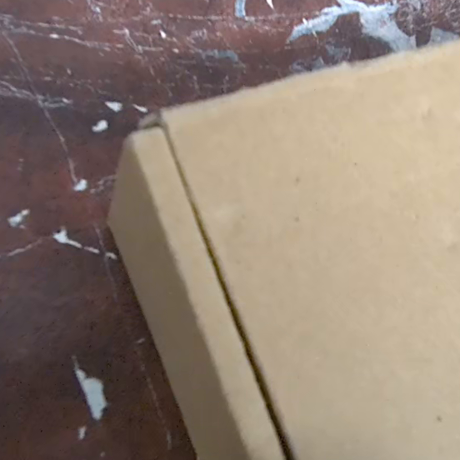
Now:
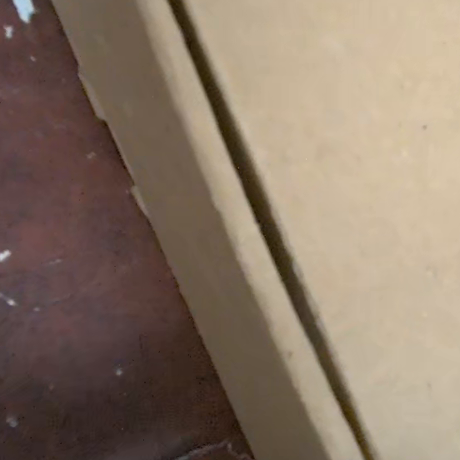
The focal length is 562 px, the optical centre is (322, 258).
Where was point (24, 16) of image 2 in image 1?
[96, 412]
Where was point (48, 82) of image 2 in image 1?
out of view
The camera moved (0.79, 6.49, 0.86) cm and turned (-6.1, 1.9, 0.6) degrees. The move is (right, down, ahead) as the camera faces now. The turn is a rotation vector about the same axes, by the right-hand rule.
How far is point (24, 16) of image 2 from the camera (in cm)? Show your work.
Match in image 1: (96, 412)
Lens distortion: small, but non-square pixels can throw off triangulation
Estimated depth: about 11.4 cm
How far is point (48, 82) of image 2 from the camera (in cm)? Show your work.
Match in image 1: out of view, so can't triangulate
Estimated depth: about 11.5 cm
